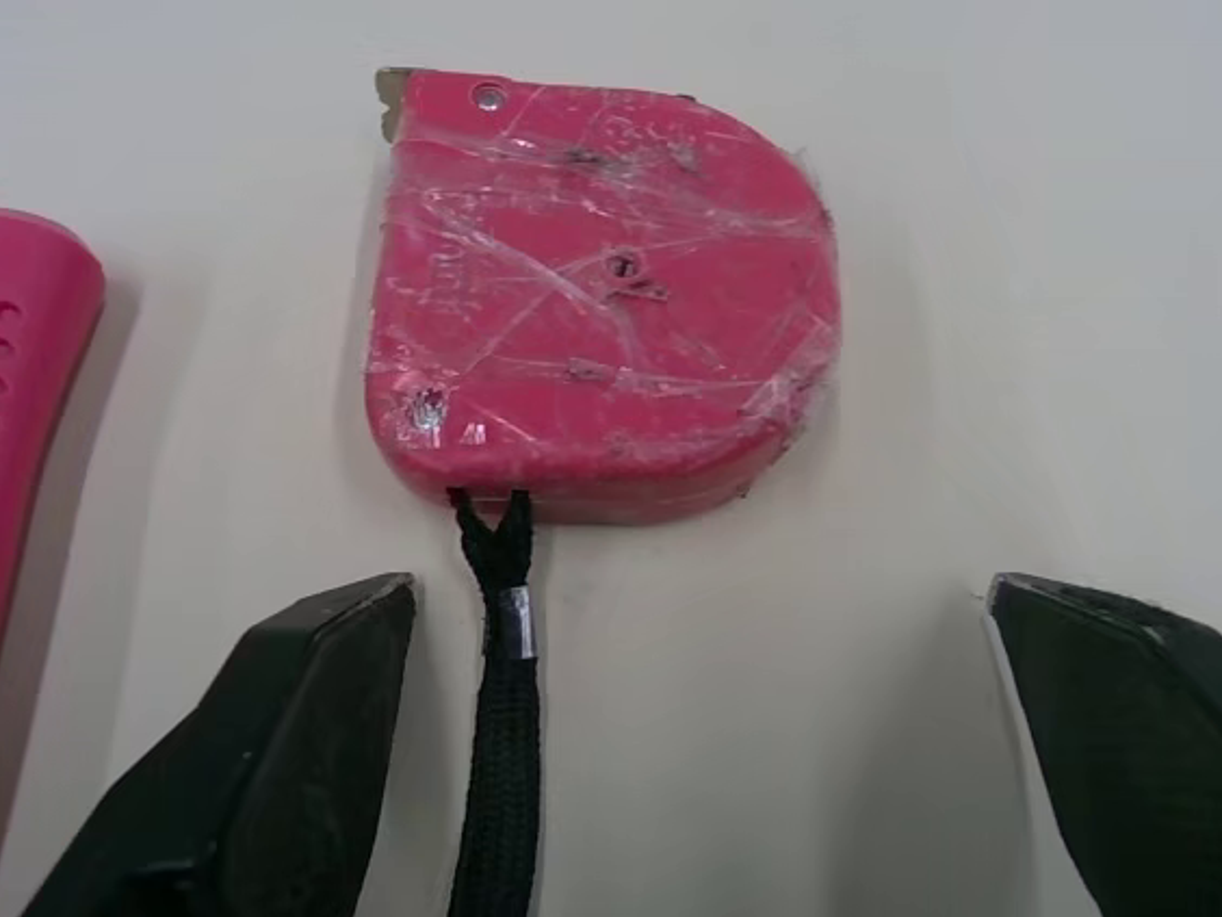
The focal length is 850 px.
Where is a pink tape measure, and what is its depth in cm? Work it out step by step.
Position in the image: (601, 293)
Edges: (375, 284), (839, 331)
Size in the image = sqrt((839 - 375)^2 + (331 - 284)^2) = 466 px
Actual size: about 5.7 cm
Depth = focal length * actual size / size in the image = 850 * 5.7 / 466 = 10.4 cm
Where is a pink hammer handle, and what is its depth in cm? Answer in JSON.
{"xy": [7, 434], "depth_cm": 9.5}
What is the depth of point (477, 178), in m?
0.110
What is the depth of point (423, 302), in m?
0.102
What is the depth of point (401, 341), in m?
0.100
